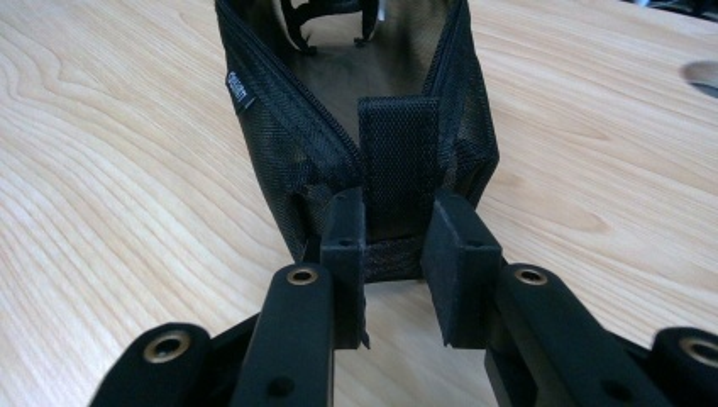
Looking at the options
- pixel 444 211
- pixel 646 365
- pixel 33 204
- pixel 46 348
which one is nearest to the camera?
pixel 646 365

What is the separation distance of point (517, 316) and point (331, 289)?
0.033 m

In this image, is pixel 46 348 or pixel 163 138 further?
pixel 163 138

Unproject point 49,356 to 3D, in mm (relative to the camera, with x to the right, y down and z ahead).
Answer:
(-115, 57, 136)

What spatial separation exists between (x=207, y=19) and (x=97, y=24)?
0.304ft

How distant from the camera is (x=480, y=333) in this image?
0.079m

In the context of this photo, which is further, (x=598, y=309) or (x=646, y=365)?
(x=598, y=309)

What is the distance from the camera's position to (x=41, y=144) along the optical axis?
21.2cm

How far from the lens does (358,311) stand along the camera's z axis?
7.6 centimetres

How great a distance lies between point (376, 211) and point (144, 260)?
0.405ft

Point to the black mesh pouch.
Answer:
(373, 119)

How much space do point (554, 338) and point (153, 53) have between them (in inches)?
12.39

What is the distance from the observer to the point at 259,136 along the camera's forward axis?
0.319 feet

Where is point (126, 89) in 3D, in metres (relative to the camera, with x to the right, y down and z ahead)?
(-0.156, -0.077, 0.246)

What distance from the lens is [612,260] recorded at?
0.513 feet

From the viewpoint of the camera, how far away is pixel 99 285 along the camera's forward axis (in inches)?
6.08

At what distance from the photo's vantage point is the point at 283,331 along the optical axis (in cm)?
5.8

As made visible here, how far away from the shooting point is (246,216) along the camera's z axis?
0.577 feet
